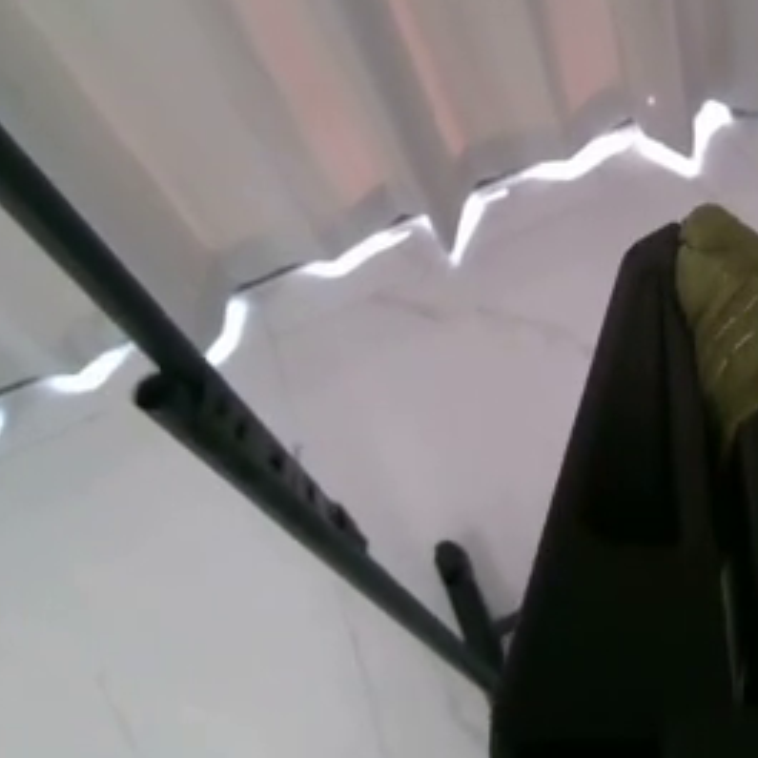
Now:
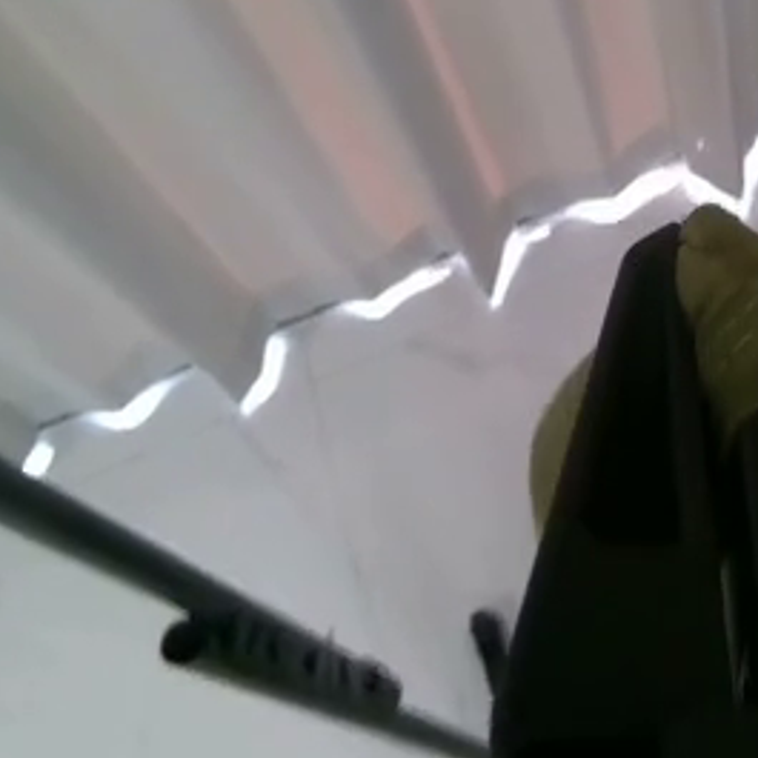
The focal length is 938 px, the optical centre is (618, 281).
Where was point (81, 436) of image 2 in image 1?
[36, 400]
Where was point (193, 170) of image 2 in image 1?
[157, 112]
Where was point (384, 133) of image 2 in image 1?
[346, 76]
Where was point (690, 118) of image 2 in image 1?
[641, 79]
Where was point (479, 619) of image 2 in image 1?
[443, 549]
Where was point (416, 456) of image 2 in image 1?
[379, 404]
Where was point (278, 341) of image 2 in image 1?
[239, 303]
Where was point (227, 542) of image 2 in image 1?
[189, 494]
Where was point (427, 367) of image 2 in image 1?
[390, 321]
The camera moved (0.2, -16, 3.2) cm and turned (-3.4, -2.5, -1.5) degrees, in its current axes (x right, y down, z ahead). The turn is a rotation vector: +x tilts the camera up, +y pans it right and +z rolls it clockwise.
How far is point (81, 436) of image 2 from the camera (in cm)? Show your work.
Match in image 1: (36, 400)
Lens distortion: too large to triangulate
Estimated depth ≈ 141.1 cm
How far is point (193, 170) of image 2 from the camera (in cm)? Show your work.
Match in image 1: (157, 112)
Lens distortion: small
With the camera's turn undone = (157, 112) rotated by (3.4, 2.5, 1.5) degrees = (207, 46)
Parallax in y = 46 − 170 = -124 px
Pixels from centre = 46 − 281 = -235 px
Depth = (focal length × move down − pixels from centre × move ahead) ÷ parallax = (938 × (-16) − (-235) × 3.2) ÷ (-124) = (-15008 − (-752)) ÷ (-124) = -14256 ÷ (-124) = 115.0 cm
